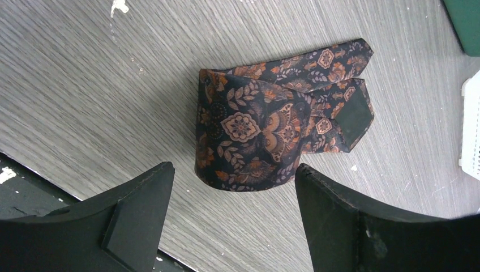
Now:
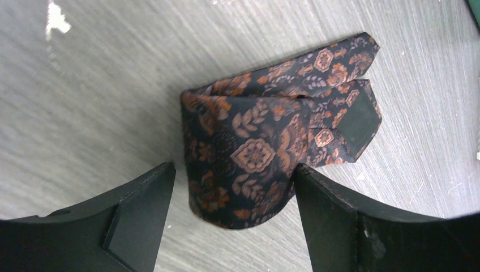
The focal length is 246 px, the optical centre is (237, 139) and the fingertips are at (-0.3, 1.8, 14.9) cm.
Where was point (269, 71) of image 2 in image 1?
[281, 63]
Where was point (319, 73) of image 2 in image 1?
[322, 70]
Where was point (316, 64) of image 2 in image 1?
[319, 62]
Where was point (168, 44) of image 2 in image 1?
[202, 31]
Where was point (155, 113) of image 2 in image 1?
[186, 87]
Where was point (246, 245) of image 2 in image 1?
[251, 218]
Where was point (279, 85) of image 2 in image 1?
[288, 77]
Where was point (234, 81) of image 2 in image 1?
[251, 69]
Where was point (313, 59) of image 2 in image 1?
[317, 56]
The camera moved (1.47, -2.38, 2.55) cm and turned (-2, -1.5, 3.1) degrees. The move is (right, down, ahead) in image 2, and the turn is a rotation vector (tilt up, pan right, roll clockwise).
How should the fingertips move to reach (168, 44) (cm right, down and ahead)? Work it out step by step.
In image 1: (202, 31)
Lens distortion: small
With the camera's turn undone = (202, 31) rotated by (2, 1.5, -3.1) degrees = (202, 23)
Shift in x = 202 - 168 = 34 px
Pixels from centre = 202 - 237 = -35 px
Depth = (focal length * move right - pixels from centre * move ahead) / shift = (246 * 1.47 - (-35) * 2.55) / 34 = (361.62 - (-89.25)) / 34 = 450.87 / 34 = 13.3 cm
Right of the camera = (x - centre x) * depth / focal length = (168 - 237) * 13.3 / 246 = -3.7 cm
Down from the camera = (y - centre y) * depth / focal length = (44 - 139) * 13.3 / 246 = -5.1 cm
From the fingertips = (right, down, depth) - fingertips = (-3.7, -5.1, 13.3) - (-0.3, 1.8, 14.9) = (-3.4, -6.9, -1.6) cm
Would closing now pinch that exact spot? no
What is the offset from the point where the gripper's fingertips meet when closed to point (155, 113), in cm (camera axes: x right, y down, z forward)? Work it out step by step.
In image 1: (186, 87)
Lens distortion: small
With the camera's turn undone = (186, 87) rotated by (2, 1.5, -3.1) degrees = (189, 81)
Shift in x = 189 - 155 = 34 px
Pixels from centre = 189 - 237 = -48 px
Depth = (focal length * move right - pixels from centre * move ahead) / shift = (246 * 1.47 - (-48) * 2.55) / 34 = (361.62 - (-122.4)) / 34 = 484.02 / 34 = 14.2 cm
Right of the camera = (x - centre x) * depth / focal length = (155 - 237) * 14.2 / 246 = -4.7 cm
Down from the camera = (y - centre y) * depth / focal length = (113 - 139) * 14.2 / 246 = -1.5 cm
From the fingertips = (right, down, depth) - fingertips = (-4.7, -1.5, 14.2) - (-0.3, 1.8, 14.9) = (-4.4, -3.3, -0.7) cm
Would closing now pinch that exact spot? no
